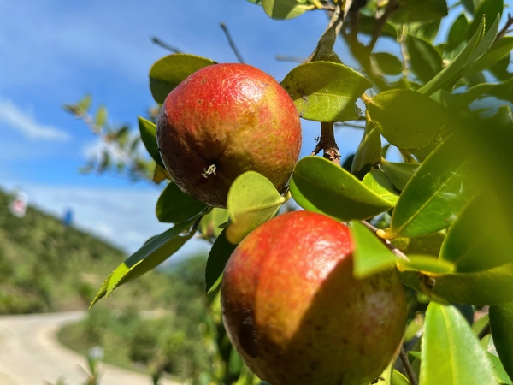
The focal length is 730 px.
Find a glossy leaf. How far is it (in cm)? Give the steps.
Location: (333, 191)
Opposite edges: (293, 174), (385, 210)
Size in pixels = √((385 - 293)² + (210 - 174)²) = 99 px
Actual size ≈ 2.6 cm
Distance = focal length · actual size / size in pixels = 730 · 2.6 / 99 = 19.2 cm
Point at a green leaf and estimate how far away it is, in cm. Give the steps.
Location: (146, 258)
Opposite edges: (91, 304), (193, 222)
Size in pixels = √((193 - 91)² + (304 - 222)²) = 131 px
Actual size ≈ 4.3 cm
Distance = focal length · actual size / size in pixels = 730 · 4.3 / 131 = 24.0 cm
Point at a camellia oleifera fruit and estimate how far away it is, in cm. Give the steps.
Location: (227, 130)
Opposite edges: (160, 151), (297, 111)
Size in pixels = √((297 - 160)² + (151 - 111)²) = 143 px
Actual size ≈ 4.1 cm
Distance = focal length · actual size / size in pixels = 730 · 4.1 / 143 = 20.9 cm
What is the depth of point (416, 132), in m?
0.216
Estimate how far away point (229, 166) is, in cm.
20.7
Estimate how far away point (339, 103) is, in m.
0.221
